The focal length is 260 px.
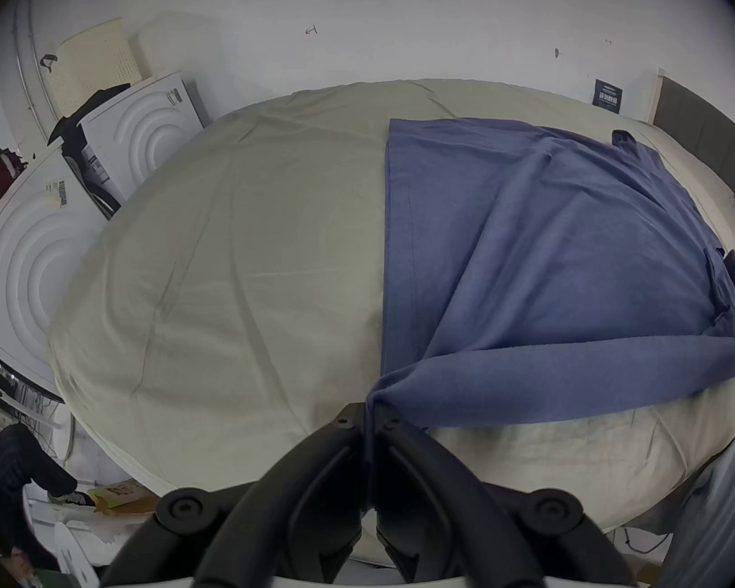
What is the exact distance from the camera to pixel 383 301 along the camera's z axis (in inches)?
7.27

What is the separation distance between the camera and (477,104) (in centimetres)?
43.0

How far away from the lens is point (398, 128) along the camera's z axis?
0.335m

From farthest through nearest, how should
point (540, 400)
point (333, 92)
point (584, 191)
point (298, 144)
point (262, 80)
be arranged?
1. point (262, 80)
2. point (333, 92)
3. point (298, 144)
4. point (584, 191)
5. point (540, 400)

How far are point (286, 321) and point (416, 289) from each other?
0.328 feet

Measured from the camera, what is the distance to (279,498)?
4.7 centimetres

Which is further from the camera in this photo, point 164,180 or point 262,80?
point 262,80

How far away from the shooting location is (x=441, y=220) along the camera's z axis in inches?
8.74

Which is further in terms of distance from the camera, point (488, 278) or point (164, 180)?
point (164, 180)

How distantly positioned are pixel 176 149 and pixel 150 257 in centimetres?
85.8

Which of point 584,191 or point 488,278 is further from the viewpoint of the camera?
point 584,191

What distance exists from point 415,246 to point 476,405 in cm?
13.4

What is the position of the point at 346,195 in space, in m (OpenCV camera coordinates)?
(-0.023, -0.107, 0.265)

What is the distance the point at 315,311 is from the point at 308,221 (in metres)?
0.109

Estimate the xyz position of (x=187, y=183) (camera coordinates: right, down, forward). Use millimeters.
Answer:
(-356, -218, 394)

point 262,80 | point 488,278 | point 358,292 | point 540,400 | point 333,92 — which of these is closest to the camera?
point 540,400

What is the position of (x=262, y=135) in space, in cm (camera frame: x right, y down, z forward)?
(-22.4, -33.7, 45.0)

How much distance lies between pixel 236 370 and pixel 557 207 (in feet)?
1.087

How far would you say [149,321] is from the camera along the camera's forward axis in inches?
8.30

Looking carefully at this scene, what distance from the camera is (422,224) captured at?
222 millimetres

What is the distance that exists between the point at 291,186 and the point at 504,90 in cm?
73.7

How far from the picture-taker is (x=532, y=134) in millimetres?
296

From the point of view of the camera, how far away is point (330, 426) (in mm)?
85
